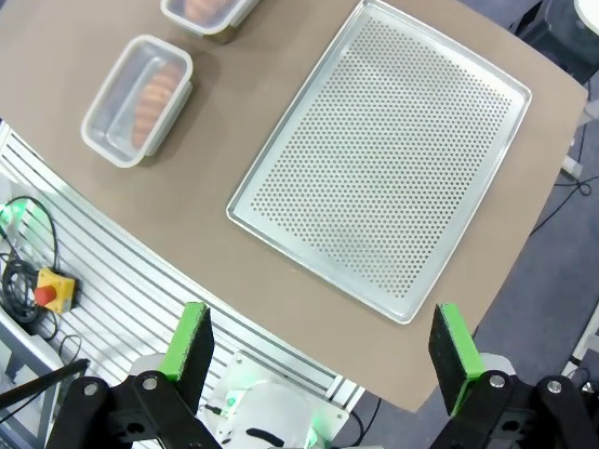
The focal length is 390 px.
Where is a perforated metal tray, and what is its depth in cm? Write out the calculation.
Position in the image: (384, 150)
Endpoints: (293, 101), (474, 212)
Size in the image = sqrt((474 - 293)^2 + (212 - 101)^2) = 212 px
Physical size ≈ 31.0 cm
Depth = focal length * physical size / size in the image = 390 * 31.0 / 212 = 57.0 cm
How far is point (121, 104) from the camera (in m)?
0.568
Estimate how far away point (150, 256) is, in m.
0.704
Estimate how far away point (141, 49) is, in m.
0.541
